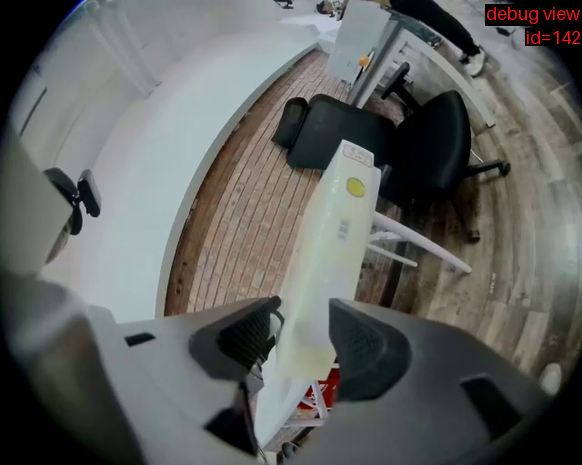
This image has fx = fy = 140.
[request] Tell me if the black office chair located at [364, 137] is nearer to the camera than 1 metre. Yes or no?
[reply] Yes
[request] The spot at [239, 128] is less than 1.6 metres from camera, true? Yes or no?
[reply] Yes
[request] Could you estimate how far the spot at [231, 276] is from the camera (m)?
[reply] About 0.728 metres
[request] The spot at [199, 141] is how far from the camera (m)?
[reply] About 0.639 metres
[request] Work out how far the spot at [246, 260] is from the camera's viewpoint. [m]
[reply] About 0.746 metres
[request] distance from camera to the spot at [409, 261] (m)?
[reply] About 0.712 metres
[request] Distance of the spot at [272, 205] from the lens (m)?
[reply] About 0.789 metres
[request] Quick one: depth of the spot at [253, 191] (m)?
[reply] About 0.787 metres
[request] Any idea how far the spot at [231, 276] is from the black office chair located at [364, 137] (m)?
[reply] About 1.110 metres
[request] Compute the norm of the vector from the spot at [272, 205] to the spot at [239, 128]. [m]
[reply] About 0.654 metres
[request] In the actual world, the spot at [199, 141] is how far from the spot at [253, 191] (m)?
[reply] About 0.460 metres
